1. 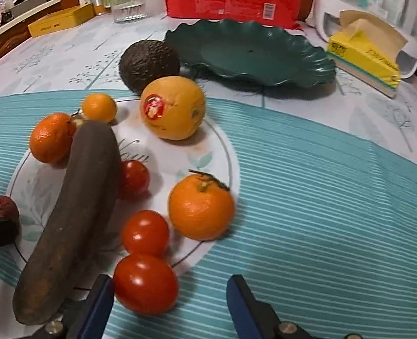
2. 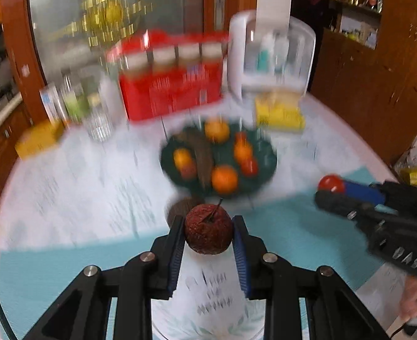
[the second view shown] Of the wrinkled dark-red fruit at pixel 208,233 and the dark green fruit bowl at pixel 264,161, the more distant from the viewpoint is the dark green fruit bowl.
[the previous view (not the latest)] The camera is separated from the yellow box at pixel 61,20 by 492 millimeters.
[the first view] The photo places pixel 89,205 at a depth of 119 millimeters.
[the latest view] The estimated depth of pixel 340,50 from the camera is 1350 millimeters.
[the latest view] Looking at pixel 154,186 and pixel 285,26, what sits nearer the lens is pixel 154,186.
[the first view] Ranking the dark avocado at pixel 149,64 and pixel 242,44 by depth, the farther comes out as pixel 242,44.
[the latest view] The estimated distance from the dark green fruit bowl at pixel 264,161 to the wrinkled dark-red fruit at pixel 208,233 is 305 millimeters.
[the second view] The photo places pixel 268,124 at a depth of 458 millimeters.
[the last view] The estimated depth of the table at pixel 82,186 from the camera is 349 millimeters.
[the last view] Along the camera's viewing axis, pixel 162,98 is 465 millimeters out.
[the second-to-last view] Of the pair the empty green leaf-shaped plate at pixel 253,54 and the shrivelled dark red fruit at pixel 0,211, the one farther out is the empty green leaf-shaped plate.
